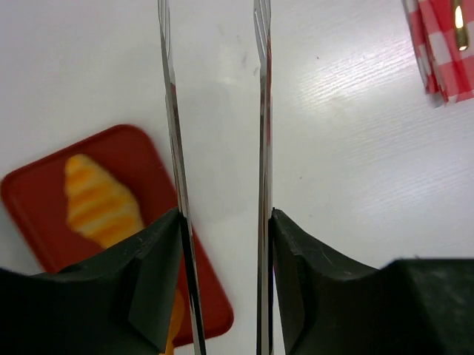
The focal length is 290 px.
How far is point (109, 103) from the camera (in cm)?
32.6
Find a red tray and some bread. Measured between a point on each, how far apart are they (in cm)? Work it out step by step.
Red tray: at (144, 159), depth ≈ 34.0 cm
Bread: at (100, 203), depth ≈ 33.3 cm
Offset in the image plane ≈ 7.1 cm
Depth offset = 34.0 − 33.3 = 0.7 cm
Distance = √(offset in the image plane² + depth offset²) = √(7.1² + 0.7²) = 7.1 cm
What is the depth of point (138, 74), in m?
0.315
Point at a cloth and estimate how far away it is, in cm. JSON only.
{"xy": [444, 52], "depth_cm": 28.5}
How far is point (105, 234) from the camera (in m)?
0.338
